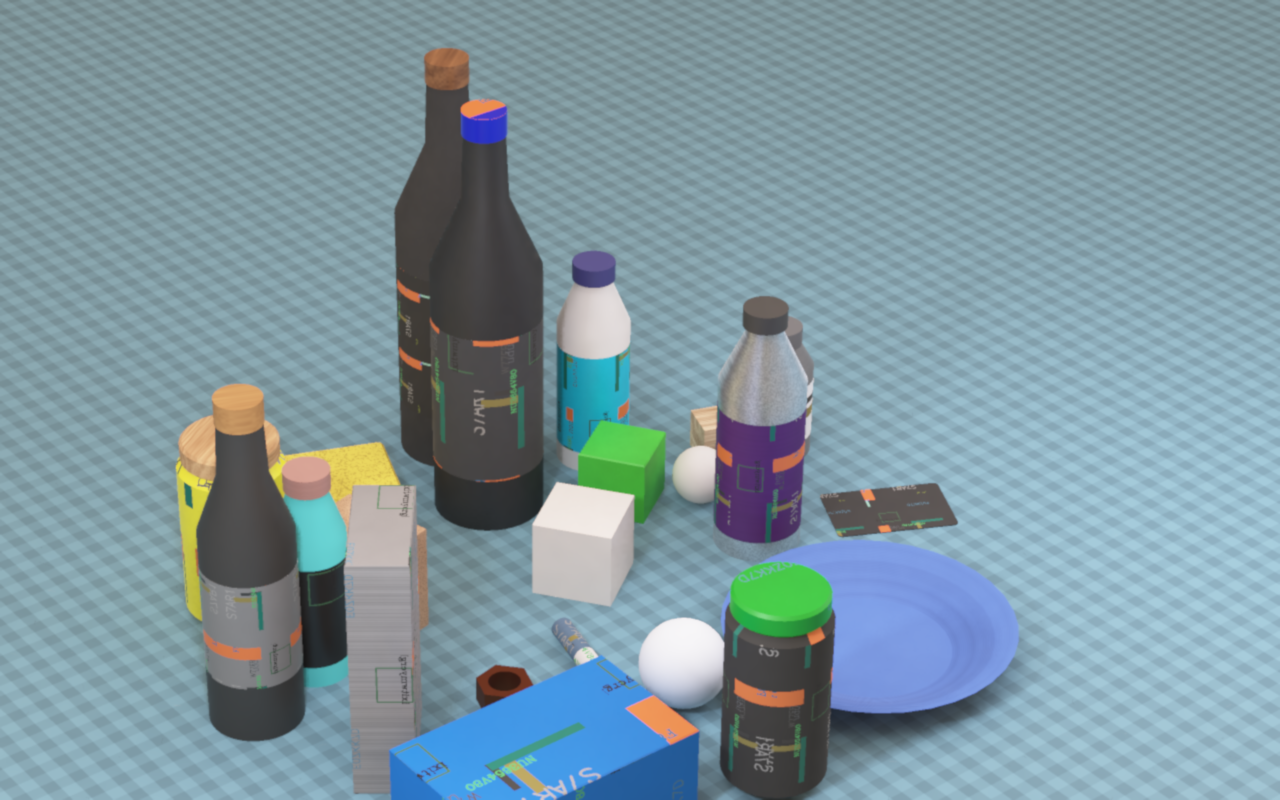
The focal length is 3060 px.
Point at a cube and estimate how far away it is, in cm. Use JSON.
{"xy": [625, 464], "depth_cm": 208.2}
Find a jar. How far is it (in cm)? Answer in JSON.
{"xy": [777, 680], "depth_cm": 179.5}
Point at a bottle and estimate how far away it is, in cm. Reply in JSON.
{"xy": [760, 438], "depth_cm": 201.5}
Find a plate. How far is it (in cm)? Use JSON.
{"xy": [907, 625], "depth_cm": 199.8}
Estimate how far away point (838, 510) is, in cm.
212.0
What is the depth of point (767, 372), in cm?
199.9
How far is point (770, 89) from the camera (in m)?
2.700
